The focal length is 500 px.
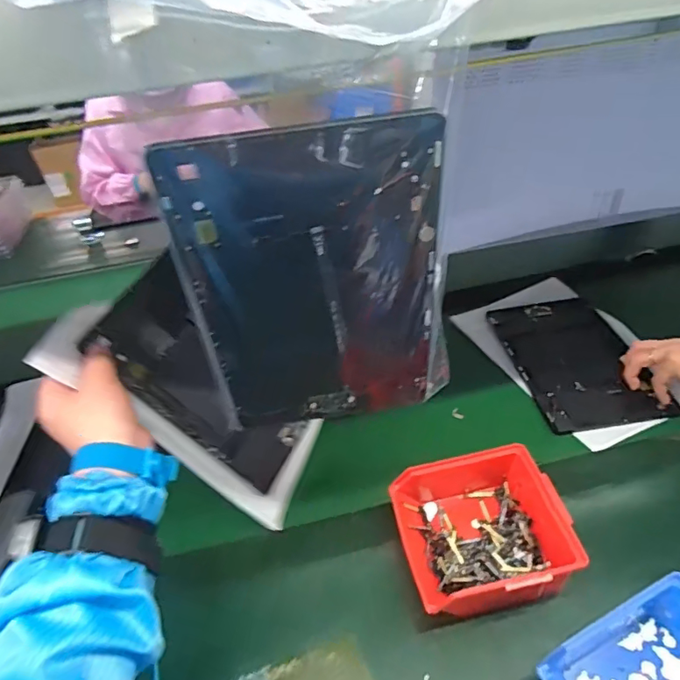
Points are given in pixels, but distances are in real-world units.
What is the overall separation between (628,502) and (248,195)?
1.601 feet

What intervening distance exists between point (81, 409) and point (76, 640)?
0.158m

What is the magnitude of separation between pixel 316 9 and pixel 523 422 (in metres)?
0.519

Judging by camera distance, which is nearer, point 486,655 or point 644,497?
point 486,655

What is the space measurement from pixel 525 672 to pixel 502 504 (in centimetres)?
14.1

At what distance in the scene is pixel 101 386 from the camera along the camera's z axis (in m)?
0.394

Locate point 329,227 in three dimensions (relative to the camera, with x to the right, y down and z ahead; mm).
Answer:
(-6, -66, 295)

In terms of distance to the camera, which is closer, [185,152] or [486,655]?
[185,152]

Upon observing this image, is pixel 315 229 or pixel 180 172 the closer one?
pixel 180 172

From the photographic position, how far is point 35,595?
11.44 inches

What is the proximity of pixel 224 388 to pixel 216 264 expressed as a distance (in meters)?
0.110

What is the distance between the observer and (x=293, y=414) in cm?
41.4

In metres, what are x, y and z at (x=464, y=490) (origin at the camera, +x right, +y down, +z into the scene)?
(0.127, 0.153, 0.510)

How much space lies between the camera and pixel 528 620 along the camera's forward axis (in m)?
0.433

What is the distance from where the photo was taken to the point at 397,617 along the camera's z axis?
0.434 metres

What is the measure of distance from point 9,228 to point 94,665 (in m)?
1.049

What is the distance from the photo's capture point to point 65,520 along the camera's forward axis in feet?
1.116

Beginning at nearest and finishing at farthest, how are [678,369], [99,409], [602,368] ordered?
[99,409] < [678,369] < [602,368]

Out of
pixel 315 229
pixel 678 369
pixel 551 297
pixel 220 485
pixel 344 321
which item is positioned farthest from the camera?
pixel 551 297

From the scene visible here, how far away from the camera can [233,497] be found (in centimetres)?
49.4

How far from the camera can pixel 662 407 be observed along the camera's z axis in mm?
594

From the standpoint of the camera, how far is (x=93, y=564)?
0.312m

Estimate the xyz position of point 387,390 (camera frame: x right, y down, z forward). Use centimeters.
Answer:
(3.9, 4.1, 41.0)
